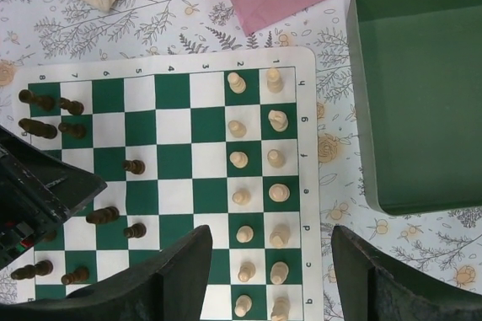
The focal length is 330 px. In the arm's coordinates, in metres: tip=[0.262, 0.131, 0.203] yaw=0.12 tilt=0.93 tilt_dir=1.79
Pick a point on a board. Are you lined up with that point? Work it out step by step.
Board: at (160, 111)
Spot straight below the gripper: (295, 221)
Gap right in the image ≈ -0.142 m
Gap up in the image ≈ 0.118 m
Image right, in the arm's axes = (cos(yaw), sin(yaw)) = (cos(0.12), sin(0.12)) = (0.993, 0.120)
Image up, in the arm's axes = (-sin(yaw), cos(yaw)) = (-0.120, 0.993)
Move = gap right * image right + gap up * image up = -0.142 * (0.993, 0.120) + 0.118 * (-0.120, 0.993) = (-0.155, 0.100) m
New position = tip + move = (0.262, 0.131) + (-0.155, 0.100) = (0.107, 0.231) m
Length of the move = sqrt((-0.155)^2 + 0.100^2) = 0.184 m
Lined up (within 0.02 m)? 0.184 >= 0.02, so no
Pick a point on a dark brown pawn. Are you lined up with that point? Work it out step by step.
Dark brown pawn: at (36, 128)
Spot straight below the gripper: (295, 221)
Gap right in the image ≈ -0.262 m
Gap up in the image ≈ 0.097 m
Image right, in the arm's axes = (cos(yaw), sin(yaw)) = (cos(0.12), sin(0.12)) = (0.993, 0.120)
Image up, in the arm's axes = (-sin(yaw), cos(yaw)) = (-0.120, 0.993)
Move = gap right * image right + gap up * image up = -0.262 * (0.993, 0.120) + 0.097 * (-0.120, 0.993) = (-0.272, 0.065) m
New position = tip + move = (0.262, 0.131) + (-0.272, 0.065) = (-0.010, 0.196) m
Length of the move = sqrt((-0.272)^2 + 0.065^2) = 0.280 m
Lined up (within 0.02 m)? 0.280 >= 0.02, so no
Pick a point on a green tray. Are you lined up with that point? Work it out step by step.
Green tray: at (444, 59)
Spot straight below the gripper: (295, 221)
Gap right in the image ≈ 0.149 m
Gap up in the image ≈ 0.161 m
Image right, in the arm's axes = (cos(yaw), sin(yaw)) = (cos(0.12), sin(0.12)) = (0.993, 0.120)
Image up, in the arm's axes = (-sin(yaw), cos(yaw)) = (-0.120, 0.993)
Move = gap right * image right + gap up * image up = 0.149 * (0.993, 0.120) + 0.161 * (-0.120, 0.993) = (0.129, 0.178) m
New position = tip + move = (0.262, 0.131) + (0.129, 0.178) = (0.391, 0.309) m
Length of the move = sqrt(0.129^2 + 0.178^2) = 0.220 m
Lined up (within 0.02 m)? 0.220 >= 0.02, so no
